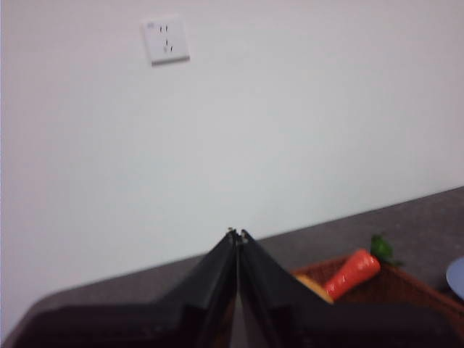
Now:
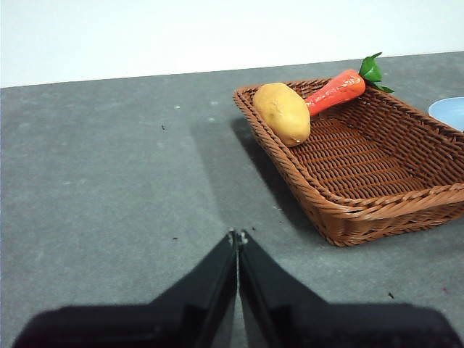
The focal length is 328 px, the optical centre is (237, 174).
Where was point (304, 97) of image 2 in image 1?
[326, 278]
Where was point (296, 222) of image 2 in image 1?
out of view
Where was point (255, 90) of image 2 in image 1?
hidden
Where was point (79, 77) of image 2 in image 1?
[123, 273]
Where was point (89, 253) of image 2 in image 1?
out of view
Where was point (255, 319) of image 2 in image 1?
on the gripper
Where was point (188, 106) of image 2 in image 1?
hidden
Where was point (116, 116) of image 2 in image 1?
hidden
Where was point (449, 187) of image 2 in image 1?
out of view
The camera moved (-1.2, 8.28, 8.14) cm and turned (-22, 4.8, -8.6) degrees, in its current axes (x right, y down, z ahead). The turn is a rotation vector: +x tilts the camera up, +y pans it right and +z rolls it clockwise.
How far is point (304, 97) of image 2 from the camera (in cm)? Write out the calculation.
Match in image 1: (326, 278)
Lens distortion: small
With the camera's turn undone = (326, 278) rotated by (22, -4.8, 8.6) degrees = (287, 158)
Parallax in y = 158 - 97 = 61 px
Pixels from centre = 158 - 174 = -16 px
Depth = (focal length * move down - pixels from centre * move ahead) / parallax = (328 * 8.28 - (-16) * 8.14) / 61 = (2715.84 - (-130.24)) / 61 = 2846.08 / 61 = 46.7 cm
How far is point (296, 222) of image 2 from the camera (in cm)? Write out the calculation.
Match in image 1: out of view, so can't triangulate
Depth by eye ≈ 31.6 cm
